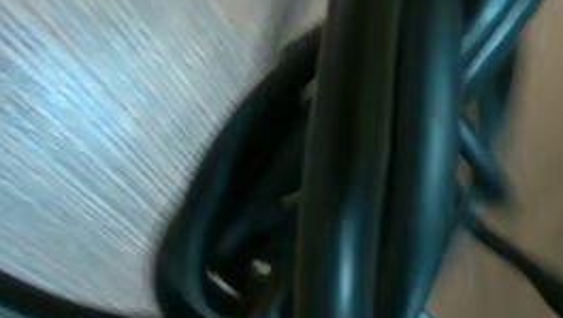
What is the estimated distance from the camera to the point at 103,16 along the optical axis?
22.4 centimetres

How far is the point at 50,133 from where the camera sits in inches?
9.54

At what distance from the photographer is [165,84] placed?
258 millimetres

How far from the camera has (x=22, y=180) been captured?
248mm

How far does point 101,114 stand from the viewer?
0.25 meters

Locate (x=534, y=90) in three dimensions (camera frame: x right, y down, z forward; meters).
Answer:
(0.165, -0.045, 0.438)

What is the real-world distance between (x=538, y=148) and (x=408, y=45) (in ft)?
1.53

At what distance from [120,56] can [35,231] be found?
0.08 meters

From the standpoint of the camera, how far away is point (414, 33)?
74mm

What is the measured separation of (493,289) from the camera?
658 mm

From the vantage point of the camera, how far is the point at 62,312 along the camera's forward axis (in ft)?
1.01

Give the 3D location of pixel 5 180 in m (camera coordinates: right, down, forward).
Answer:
(-0.093, 0.007, 0.244)

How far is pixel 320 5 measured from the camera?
0.28 metres

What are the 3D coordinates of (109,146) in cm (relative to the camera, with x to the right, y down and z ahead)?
(-6.3, -0.5, 26.1)
